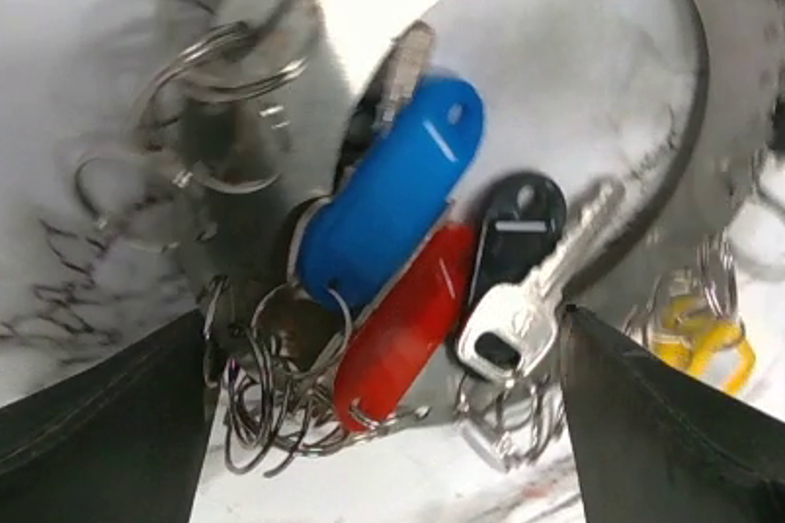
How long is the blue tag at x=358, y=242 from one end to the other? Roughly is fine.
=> 0.05 m end to end.
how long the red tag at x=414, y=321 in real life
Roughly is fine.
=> close to 0.05 m
